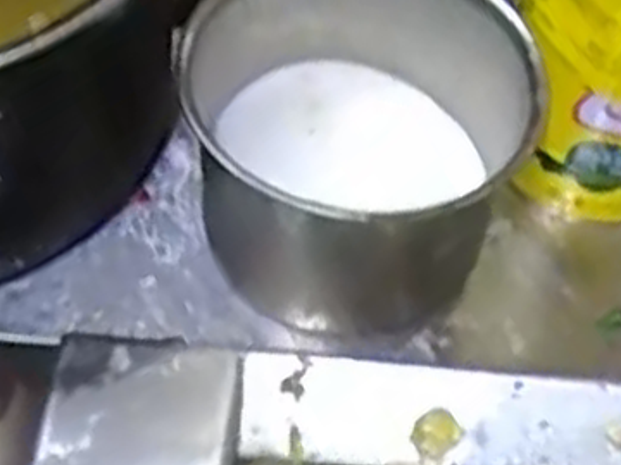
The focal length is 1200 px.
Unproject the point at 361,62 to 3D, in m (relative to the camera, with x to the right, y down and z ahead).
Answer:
(0.022, -0.075, 0.524)

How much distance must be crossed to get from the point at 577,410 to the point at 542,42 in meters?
0.146

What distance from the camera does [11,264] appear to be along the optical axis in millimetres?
508

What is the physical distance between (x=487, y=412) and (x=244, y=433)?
9.5 cm

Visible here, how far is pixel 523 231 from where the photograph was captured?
0.554 m

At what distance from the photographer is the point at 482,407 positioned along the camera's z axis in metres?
0.475

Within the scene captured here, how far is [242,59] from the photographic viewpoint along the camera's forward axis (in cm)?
50.8

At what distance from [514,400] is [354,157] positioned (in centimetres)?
12.5

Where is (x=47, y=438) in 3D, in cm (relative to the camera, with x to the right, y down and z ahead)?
(-9.6, 7.5, 45.0)

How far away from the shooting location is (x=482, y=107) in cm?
50.8

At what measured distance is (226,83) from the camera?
513 mm

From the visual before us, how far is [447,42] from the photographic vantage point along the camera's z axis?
1.656 ft

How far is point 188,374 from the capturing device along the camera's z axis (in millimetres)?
472

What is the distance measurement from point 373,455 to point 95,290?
0.139 meters

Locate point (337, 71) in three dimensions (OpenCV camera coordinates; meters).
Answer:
(0.012, -0.071, 0.524)

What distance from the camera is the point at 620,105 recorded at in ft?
1.523

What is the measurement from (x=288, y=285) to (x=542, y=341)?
151mm
